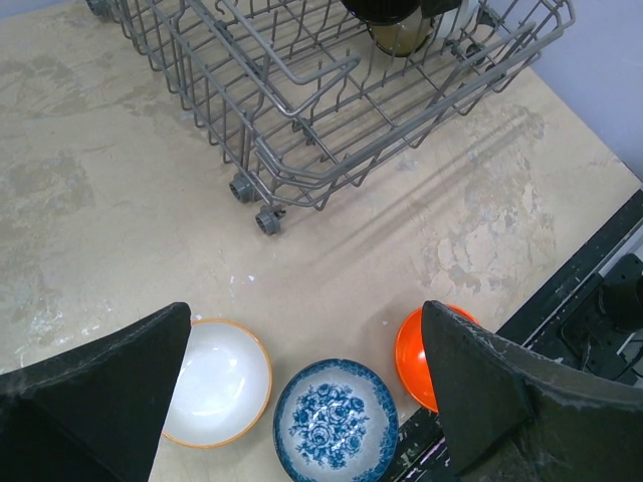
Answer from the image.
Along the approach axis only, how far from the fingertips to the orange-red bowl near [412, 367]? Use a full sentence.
In the pointing direction, the distance still to close between the jaws and the orange-red bowl near [412, 367] is 10.6 cm.

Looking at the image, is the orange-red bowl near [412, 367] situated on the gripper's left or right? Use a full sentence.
Relative to the gripper, the orange-red bowl near [412, 367] is on the right.

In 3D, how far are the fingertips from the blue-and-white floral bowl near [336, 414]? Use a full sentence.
The blue-and-white floral bowl near [336, 414] lies roughly 30.0 cm from the fingertips.

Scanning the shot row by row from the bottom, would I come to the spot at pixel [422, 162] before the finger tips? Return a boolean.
False.

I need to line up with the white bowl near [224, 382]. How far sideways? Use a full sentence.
Measured left/right from the fingertips, the white bowl near [224, 382] sits 9.3 cm left.

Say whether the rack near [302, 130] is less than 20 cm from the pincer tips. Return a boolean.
False

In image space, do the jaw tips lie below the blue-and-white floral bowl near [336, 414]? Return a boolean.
False.

